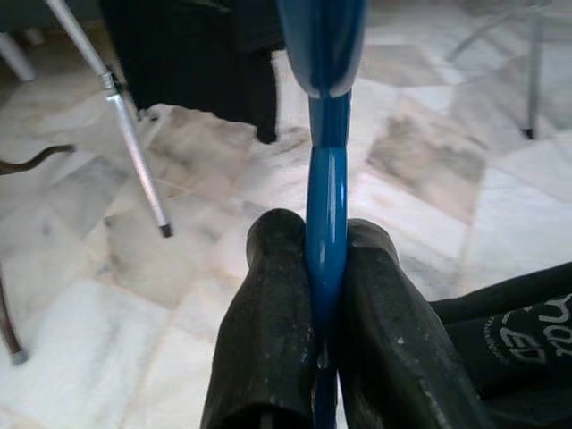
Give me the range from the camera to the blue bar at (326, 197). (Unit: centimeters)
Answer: Its depth is about 7.6 centimeters.
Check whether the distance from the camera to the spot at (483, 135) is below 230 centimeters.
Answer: yes
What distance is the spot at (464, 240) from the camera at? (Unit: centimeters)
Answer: 89.5 centimeters.
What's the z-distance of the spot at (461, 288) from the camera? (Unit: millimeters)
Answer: Roughly 830 millimeters.
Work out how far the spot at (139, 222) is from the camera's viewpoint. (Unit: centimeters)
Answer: 93.9 centimeters, roughly.
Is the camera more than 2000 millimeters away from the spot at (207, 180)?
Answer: no
